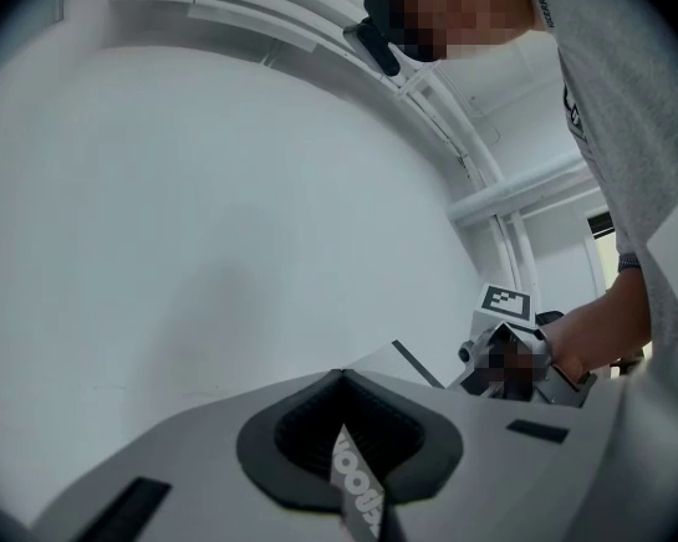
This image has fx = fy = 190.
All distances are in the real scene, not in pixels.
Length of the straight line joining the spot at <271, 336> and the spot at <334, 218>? ~42.9 cm.
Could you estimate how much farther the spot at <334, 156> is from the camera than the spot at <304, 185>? ~11.5 cm.
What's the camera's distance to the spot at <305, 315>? ~49.7 cm.
